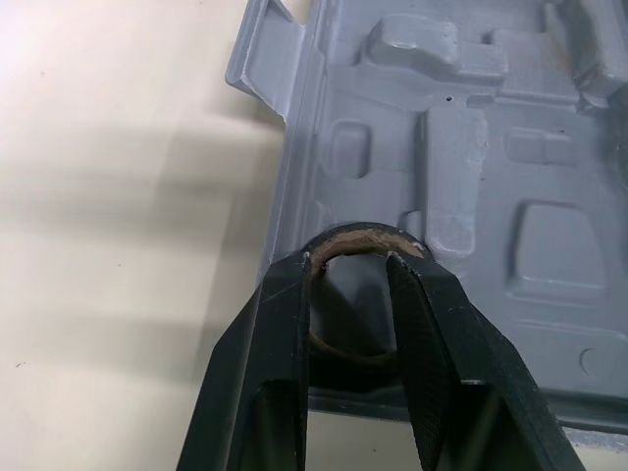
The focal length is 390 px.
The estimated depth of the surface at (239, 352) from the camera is 2.5 inches.
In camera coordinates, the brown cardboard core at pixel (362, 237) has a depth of 4.2 inches.
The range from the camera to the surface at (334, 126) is 5.0 inches.
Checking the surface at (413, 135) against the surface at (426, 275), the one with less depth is the surface at (426, 275).
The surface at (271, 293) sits 2.9 inches from the camera.
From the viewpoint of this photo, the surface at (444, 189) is 4.5 inches away.
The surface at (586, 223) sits 4.5 inches from the camera.
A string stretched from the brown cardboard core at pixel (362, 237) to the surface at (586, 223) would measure 2.7 inches.
